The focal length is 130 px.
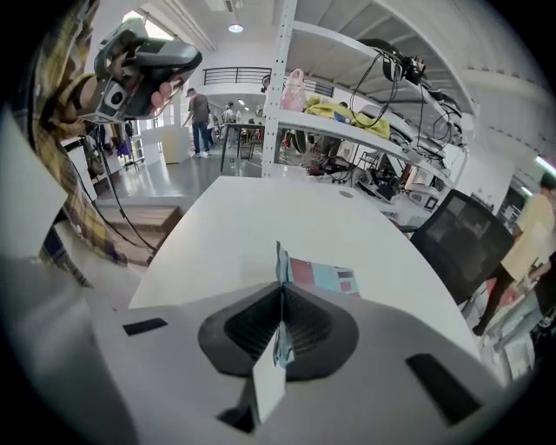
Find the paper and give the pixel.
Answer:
(320, 276)

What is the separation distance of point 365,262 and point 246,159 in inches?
120.89

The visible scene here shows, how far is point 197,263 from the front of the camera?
0.605ft

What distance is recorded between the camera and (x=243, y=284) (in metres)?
0.170

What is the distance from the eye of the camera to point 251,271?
0.190 meters

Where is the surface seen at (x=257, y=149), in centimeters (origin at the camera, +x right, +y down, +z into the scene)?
(-74.1, -208.8, 366.4)

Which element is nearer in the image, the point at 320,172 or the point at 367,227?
the point at 367,227

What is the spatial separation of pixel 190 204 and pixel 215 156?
226.5cm

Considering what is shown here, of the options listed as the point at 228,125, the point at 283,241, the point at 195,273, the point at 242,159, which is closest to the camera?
the point at 195,273

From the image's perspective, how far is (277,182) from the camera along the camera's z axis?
49.8 cm

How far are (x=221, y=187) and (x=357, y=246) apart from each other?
436 millimetres

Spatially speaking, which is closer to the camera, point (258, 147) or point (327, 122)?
point (327, 122)

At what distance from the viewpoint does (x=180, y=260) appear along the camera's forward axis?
0.597ft

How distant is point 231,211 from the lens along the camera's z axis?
31.1 centimetres

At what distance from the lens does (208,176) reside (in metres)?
1.768

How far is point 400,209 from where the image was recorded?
2.716 feet

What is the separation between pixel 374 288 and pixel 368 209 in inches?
12.48

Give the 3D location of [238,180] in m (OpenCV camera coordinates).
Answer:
(-0.168, -0.145, 0.480)
